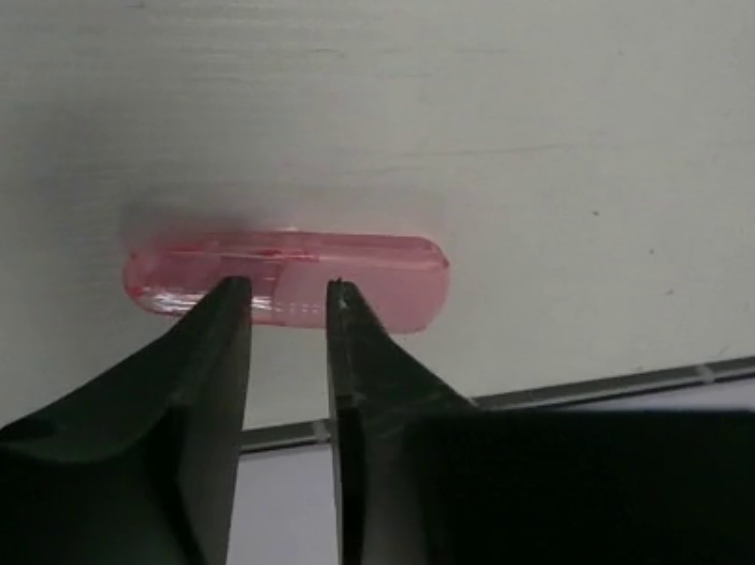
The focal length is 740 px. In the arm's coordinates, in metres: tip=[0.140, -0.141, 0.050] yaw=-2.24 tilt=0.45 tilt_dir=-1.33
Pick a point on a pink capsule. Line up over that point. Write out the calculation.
Pink capsule: at (400, 271)
Going straight down, the gripper lands at: (246, 196)
Offset right in the picture ~ 0.038 m
Offset up in the picture ~ -0.024 m
Picture right, in the arm's axes = (cos(yaw), sin(yaw)) = (cos(-2.24), sin(-2.24)) = (-0.620, -0.784)
Picture up, in the arm's axes = (-sin(yaw), cos(yaw)) = (0.784, -0.620)
Move = offset right * picture right + offset up * picture up = 0.038 * (-0.620, -0.784) + (-0.024) * (0.784, -0.620) = (-0.042, -0.015) m
Target = tip + move = (0.140, -0.141) + (-0.042, -0.015) = (0.098, -0.156) m
Length of the move = sqrt((-0.042)**2 + (-0.015)**2) = 0.045 m
Already lined up (within 0.02 m)? 0.045 >= 0.02, so no
